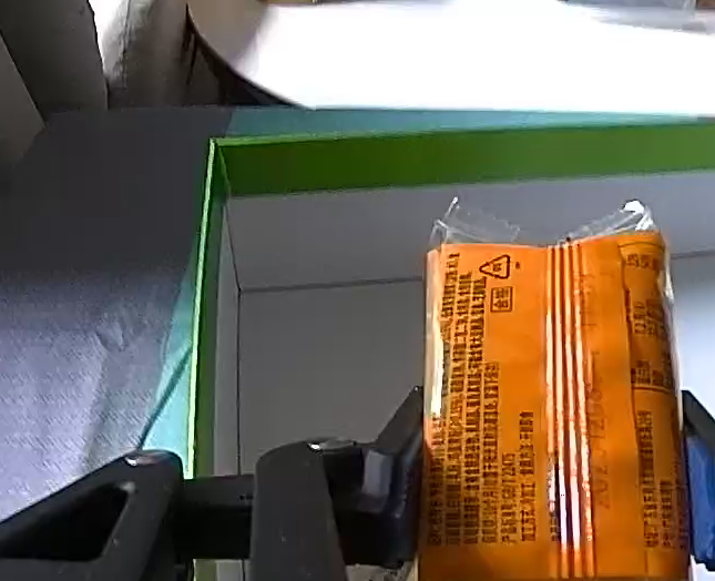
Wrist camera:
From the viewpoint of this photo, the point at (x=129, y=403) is 11 in away.
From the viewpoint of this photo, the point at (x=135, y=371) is 12 in away.
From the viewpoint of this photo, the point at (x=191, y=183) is 15 in away.
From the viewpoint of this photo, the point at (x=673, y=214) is 12 in away.
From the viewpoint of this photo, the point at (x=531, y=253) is 6 in away.
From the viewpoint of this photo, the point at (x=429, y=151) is 11 in away.
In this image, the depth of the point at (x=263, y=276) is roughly 13 in.
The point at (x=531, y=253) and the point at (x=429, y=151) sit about 6 in from each other.
